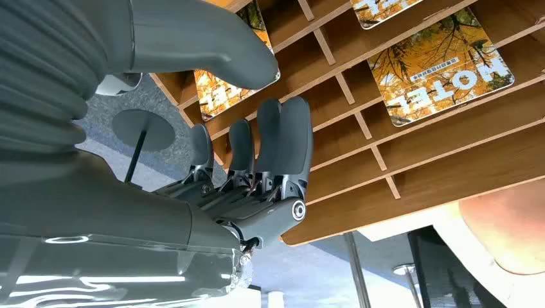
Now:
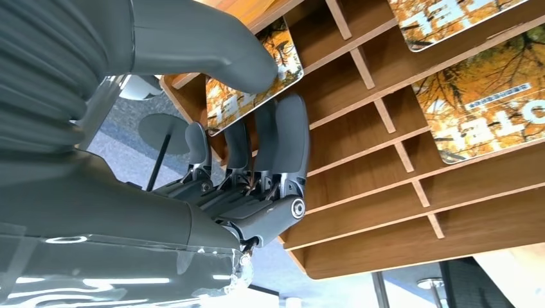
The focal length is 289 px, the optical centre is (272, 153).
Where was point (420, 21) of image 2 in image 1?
[369, 4]
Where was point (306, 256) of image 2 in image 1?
hidden
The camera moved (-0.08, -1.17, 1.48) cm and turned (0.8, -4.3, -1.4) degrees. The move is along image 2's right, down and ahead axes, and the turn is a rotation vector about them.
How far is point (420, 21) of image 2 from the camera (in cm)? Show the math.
In image 1: (369, 4)
Lens distortion: small
Without the rotation = (369, 4) rotated by (-0.8, 4.3, 1.4) degrees = (397, 8)
Shift in x = 397 - 420 = -23 px
Pixels from centre = 397 - 272 = 125 px
Depth = (focal length * move right - pixels from centre * move ahead) / shift = (289 * (-0.08) - 125 * 1.48) / (-23) = (-23.12 - 185) / (-23) = -208.12 / (-23) = 9.0 cm
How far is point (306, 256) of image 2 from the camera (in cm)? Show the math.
In image 1: hidden, so can't triangulate
Depth by eye: about 17.6 cm
